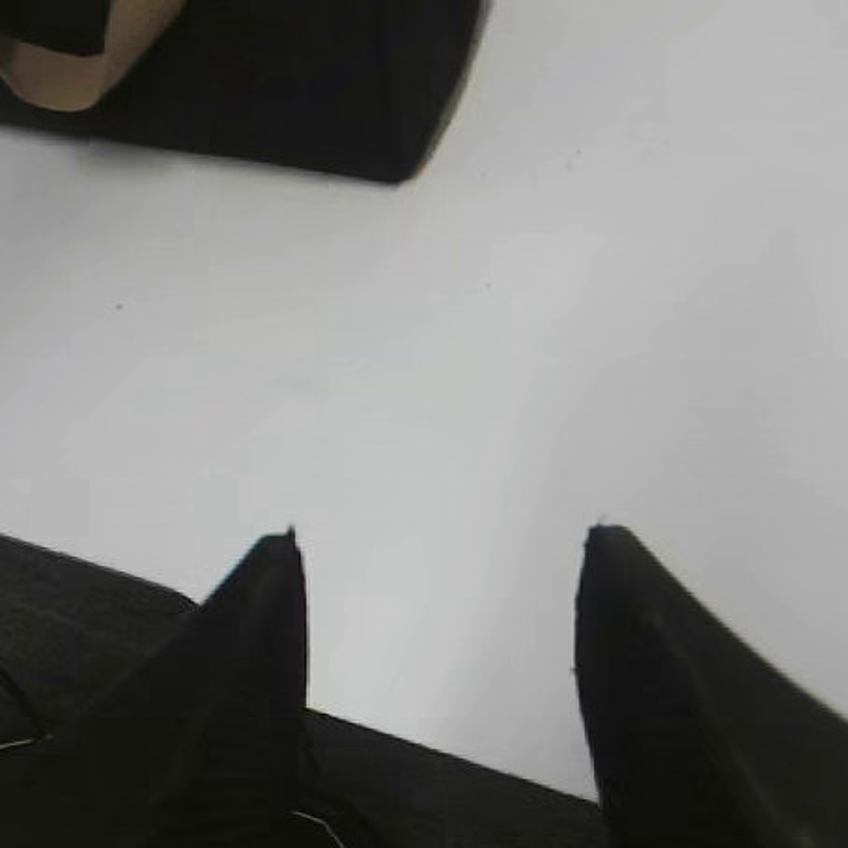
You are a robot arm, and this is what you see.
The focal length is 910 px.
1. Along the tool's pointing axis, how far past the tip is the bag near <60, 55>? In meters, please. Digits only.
0.275
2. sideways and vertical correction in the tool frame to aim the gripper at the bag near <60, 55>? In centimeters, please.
left by 13.8; up by 5.3
